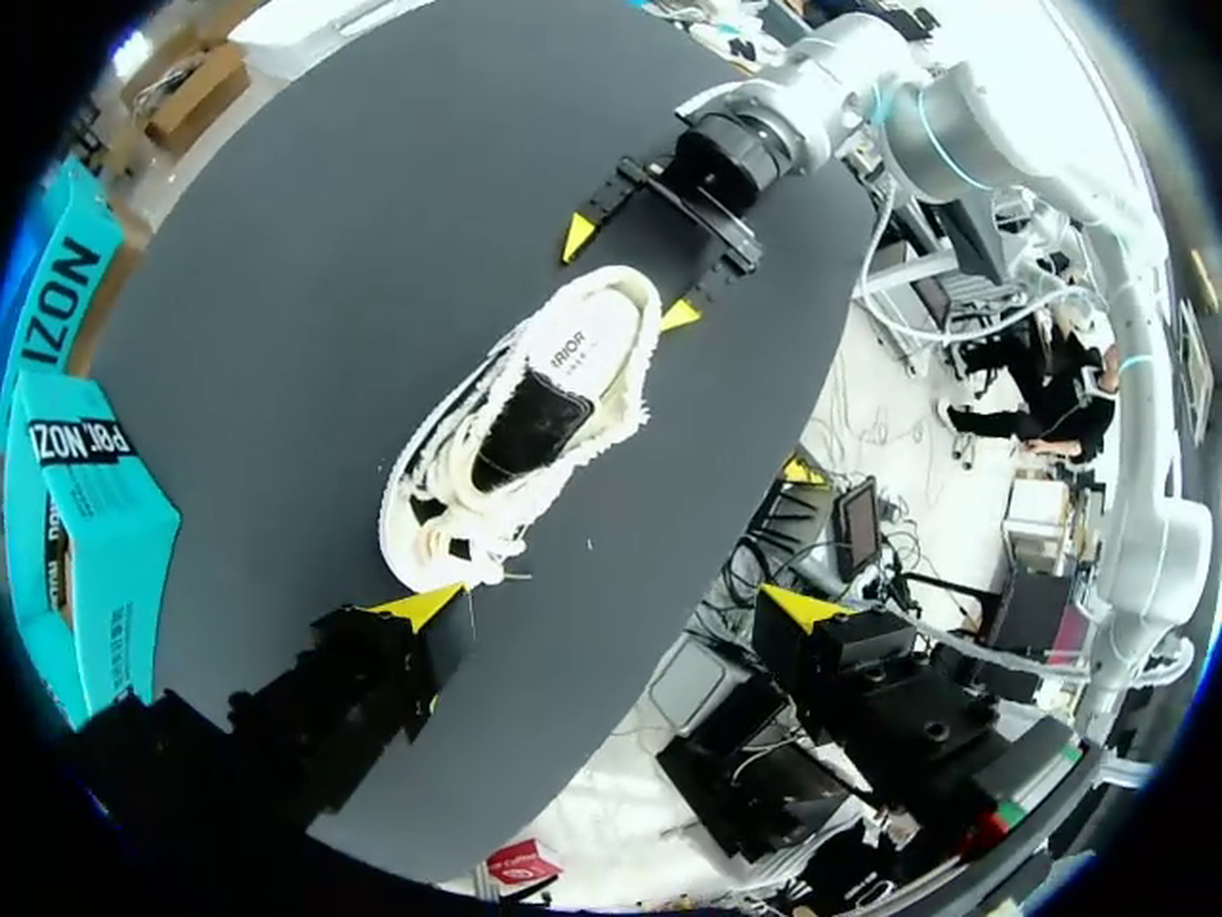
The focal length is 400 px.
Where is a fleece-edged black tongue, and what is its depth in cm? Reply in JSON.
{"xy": [541, 419], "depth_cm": 19.7}
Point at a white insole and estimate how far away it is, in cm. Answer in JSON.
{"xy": [583, 348], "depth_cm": 27.2}
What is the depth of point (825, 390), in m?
1.390
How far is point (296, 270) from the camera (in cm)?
22.4
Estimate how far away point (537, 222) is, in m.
0.286
